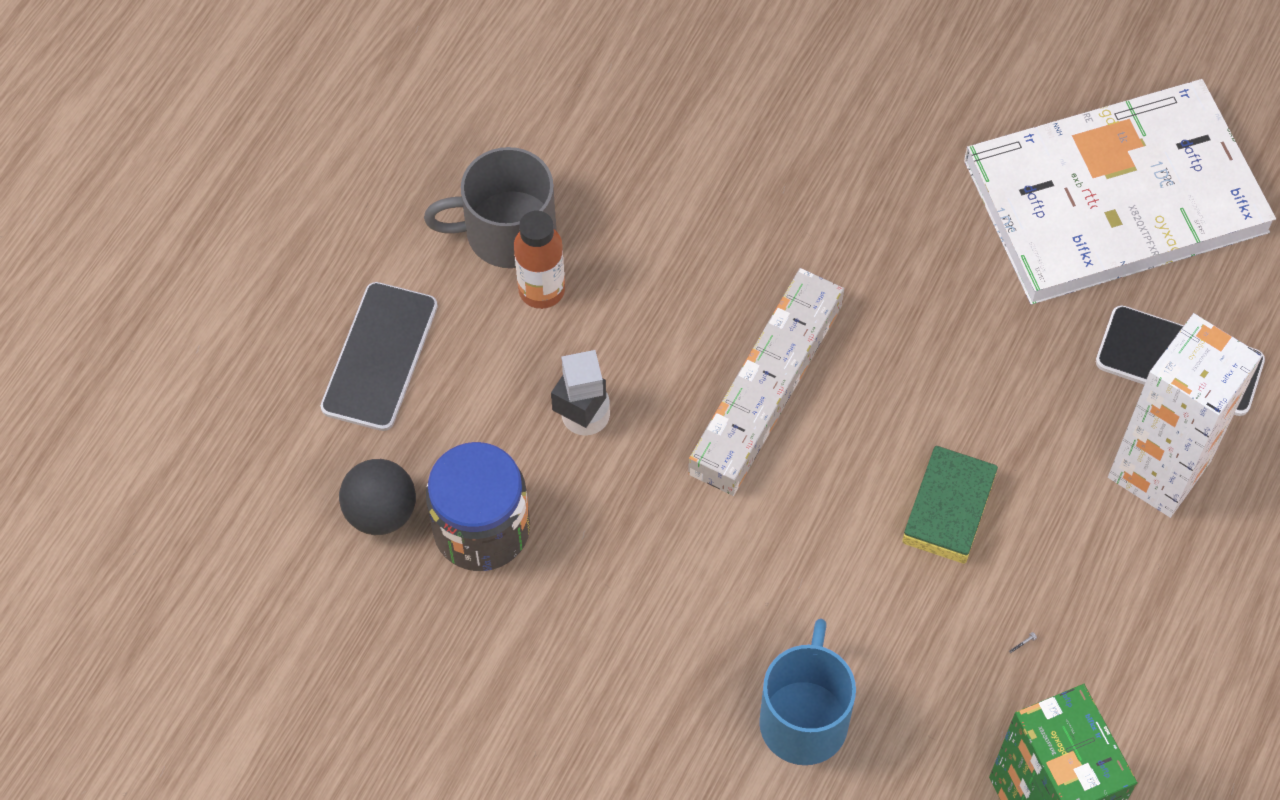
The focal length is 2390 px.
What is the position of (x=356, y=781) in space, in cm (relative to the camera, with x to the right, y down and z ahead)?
(-23.7, 31.9, 200.1)

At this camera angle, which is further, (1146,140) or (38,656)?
(1146,140)

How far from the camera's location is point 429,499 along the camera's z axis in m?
2.031

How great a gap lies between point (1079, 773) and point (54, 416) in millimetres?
962

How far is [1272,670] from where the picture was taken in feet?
6.695

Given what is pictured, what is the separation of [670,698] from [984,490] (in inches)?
13.02

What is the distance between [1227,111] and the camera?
7.536 ft

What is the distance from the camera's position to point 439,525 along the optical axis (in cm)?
202.3

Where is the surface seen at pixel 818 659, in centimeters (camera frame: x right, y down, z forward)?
(14.8, 21.5, 198.1)

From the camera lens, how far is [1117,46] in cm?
233.2

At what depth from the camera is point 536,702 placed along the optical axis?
2.032 meters

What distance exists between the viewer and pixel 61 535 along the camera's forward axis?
210.4 cm

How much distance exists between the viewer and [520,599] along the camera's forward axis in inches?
81.65

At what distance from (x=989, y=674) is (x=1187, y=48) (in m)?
0.686

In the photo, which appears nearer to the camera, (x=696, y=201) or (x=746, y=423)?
(x=746, y=423)

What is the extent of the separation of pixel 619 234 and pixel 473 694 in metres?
0.470
